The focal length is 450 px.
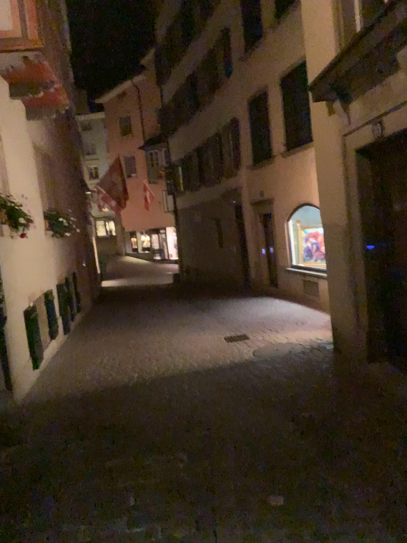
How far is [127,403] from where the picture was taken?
15.6ft

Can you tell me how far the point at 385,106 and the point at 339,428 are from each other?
2.68 metres

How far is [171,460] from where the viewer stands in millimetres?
3299

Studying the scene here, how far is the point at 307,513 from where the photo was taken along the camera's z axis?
8.15 feet

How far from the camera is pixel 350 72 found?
414 centimetres

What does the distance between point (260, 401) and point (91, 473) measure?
1.76m

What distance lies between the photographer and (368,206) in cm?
466

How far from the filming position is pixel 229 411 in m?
4.19

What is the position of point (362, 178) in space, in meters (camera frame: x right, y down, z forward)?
(1.62, -0.88, 4.59)

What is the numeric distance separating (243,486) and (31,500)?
139 cm

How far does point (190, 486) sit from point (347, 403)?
69.5 inches

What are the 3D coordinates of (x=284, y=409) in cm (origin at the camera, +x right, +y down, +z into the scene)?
(73, 129, 406)

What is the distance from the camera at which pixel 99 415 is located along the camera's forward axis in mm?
4441

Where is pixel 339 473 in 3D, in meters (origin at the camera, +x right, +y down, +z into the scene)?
(0.87, 1.31, 2.87)

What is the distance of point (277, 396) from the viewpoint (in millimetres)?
4410

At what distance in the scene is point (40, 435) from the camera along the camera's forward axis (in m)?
4.05
